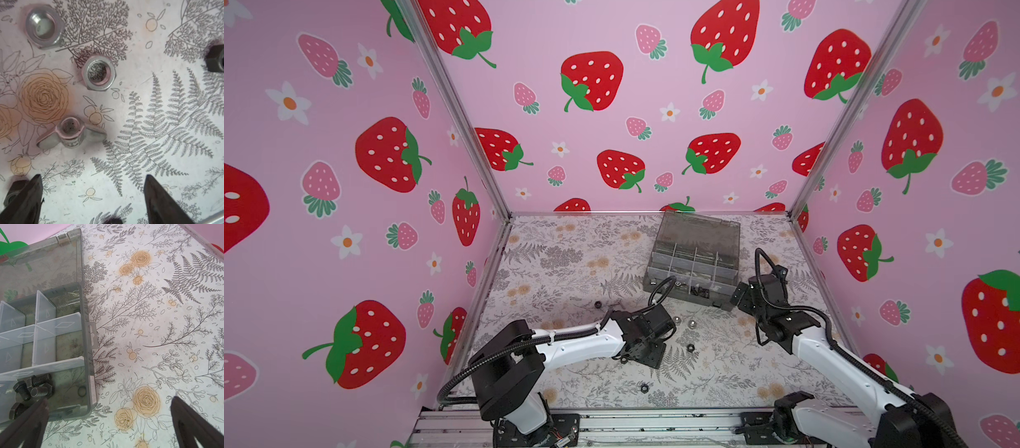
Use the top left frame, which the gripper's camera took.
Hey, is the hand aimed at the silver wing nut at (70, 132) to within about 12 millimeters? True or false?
False
